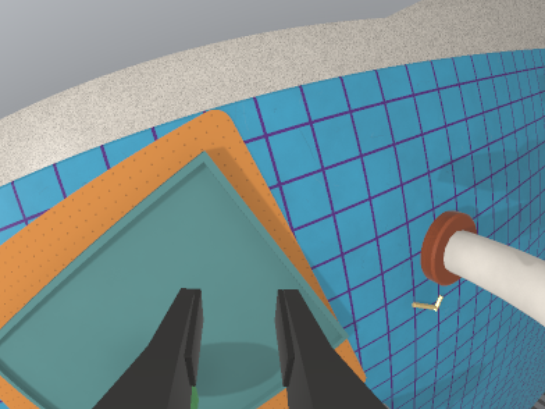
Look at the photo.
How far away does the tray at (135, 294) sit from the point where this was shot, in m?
About 0.244 m from the camera.

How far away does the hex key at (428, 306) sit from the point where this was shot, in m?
About 0.359 m from the camera.

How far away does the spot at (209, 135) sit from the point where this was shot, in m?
About 0.245 m from the camera.

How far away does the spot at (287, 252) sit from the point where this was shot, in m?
About 0.284 m from the camera.

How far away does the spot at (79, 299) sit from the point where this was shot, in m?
About 0.228 m from the camera.

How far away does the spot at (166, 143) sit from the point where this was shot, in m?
About 0.235 m from the camera.

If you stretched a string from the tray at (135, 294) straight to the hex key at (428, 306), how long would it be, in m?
~0.337 m

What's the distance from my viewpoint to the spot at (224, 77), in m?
Its depth is about 1.120 m.

